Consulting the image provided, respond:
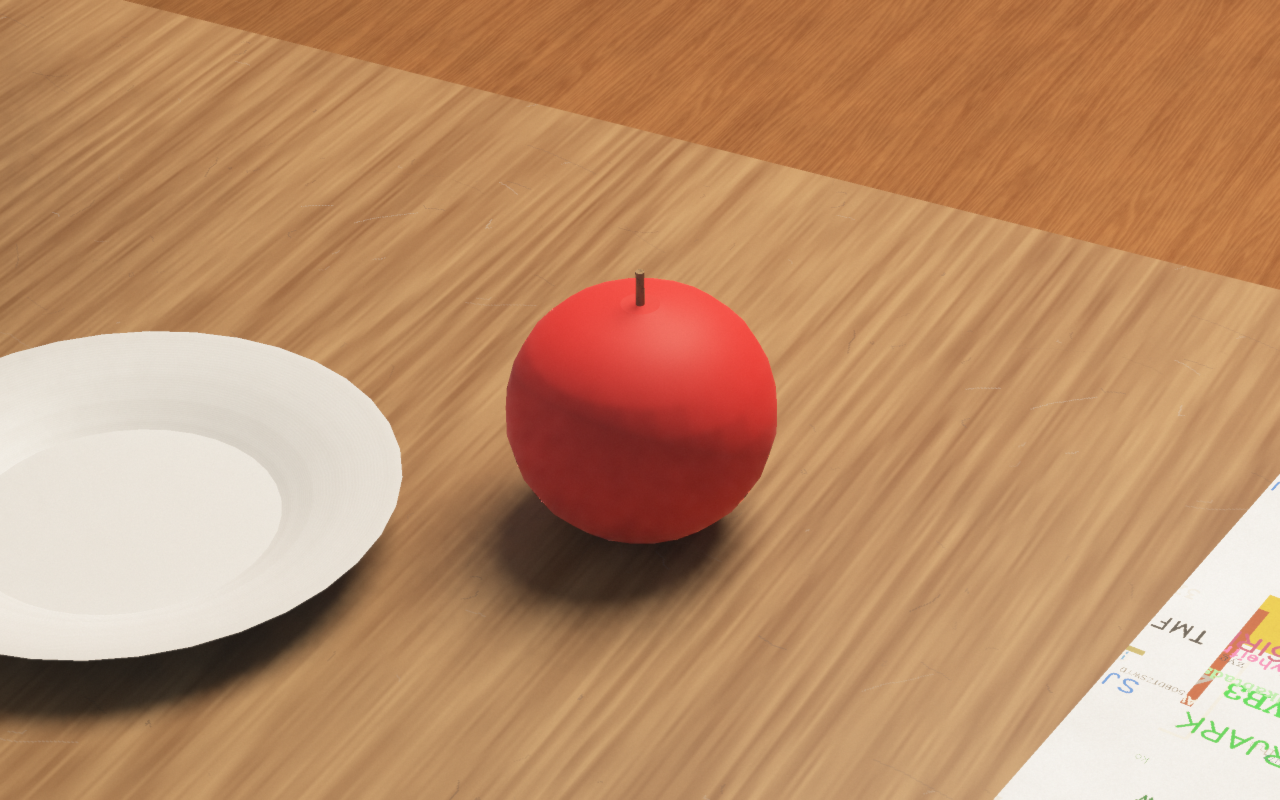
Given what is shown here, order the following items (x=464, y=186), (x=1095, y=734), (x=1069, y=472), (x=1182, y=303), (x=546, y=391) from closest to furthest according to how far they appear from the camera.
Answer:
(x=1095, y=734)
(x=546, y=391)
(x=1069, y=472)
(x=1182, y=303)
(x=464, y=186)

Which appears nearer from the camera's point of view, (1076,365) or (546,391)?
(546,391)

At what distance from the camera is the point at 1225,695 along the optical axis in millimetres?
783

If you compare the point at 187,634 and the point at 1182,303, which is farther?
the point at 1182,303

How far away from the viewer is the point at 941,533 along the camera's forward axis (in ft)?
2.81

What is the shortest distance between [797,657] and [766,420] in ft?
0.22

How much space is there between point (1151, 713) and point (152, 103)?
0.46 meters

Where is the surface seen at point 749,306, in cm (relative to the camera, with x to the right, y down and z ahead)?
(3.4, -2.9, 95.6)

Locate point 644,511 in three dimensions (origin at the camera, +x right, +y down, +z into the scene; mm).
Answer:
(1, 30, 822)

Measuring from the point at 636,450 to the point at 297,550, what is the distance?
0.324 ft

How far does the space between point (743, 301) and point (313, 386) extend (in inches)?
5.69

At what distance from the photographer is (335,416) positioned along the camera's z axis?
88.4 cm

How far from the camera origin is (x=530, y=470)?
83.2 cm

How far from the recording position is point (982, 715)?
79.2cm

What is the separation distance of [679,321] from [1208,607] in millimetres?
159

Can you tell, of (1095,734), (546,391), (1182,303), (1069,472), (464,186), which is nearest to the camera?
(1095,734)

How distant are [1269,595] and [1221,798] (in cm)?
8.4

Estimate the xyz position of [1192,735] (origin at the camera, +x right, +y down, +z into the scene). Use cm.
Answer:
(13.8, 8.4, 77.0)

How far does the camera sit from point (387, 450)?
0.86m

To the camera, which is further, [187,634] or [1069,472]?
[1069,472]

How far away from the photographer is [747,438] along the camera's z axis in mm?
825

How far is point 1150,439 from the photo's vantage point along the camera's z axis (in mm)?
894

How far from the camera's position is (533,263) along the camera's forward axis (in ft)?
3.21
